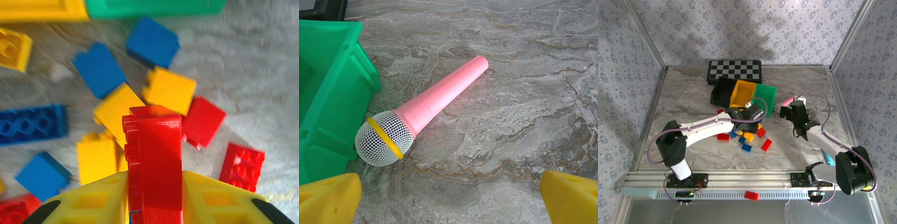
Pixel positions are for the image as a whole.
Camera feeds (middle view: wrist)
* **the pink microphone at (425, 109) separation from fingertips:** 103 mm
